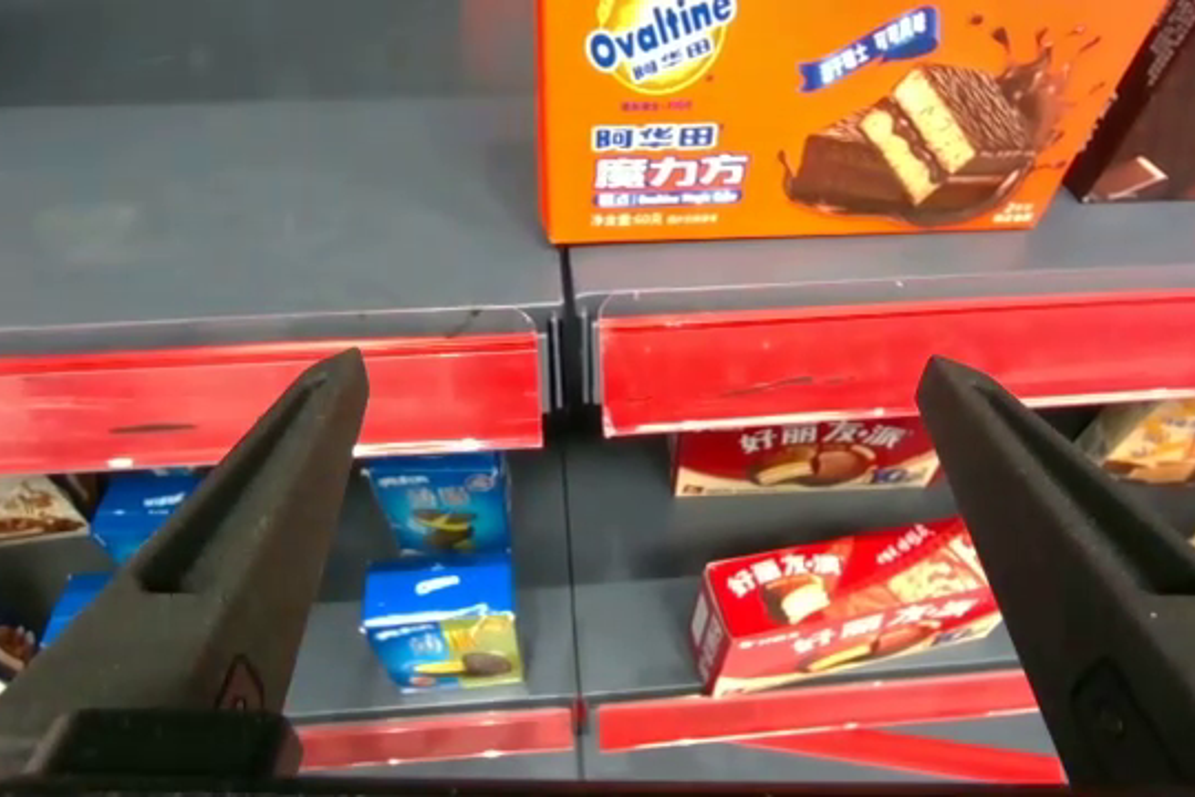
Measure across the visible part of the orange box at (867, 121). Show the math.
True size ~ 17.2 cm
Edges: (541, 121), (1096, 121)
Size in pixels = 1096 - 541 = 555 px
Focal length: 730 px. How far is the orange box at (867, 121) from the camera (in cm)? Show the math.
Distance = focal length * true size / size in pixels = 730 * 17.2 / 555 = 22.6 cm
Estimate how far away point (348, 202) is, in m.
0.26
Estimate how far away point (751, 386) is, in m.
0.24
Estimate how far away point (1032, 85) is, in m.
0.21
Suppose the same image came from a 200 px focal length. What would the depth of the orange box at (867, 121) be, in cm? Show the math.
Distance = focal length * true size / size in pixels = 200 * 17.2 / 555 = 6.2 cm
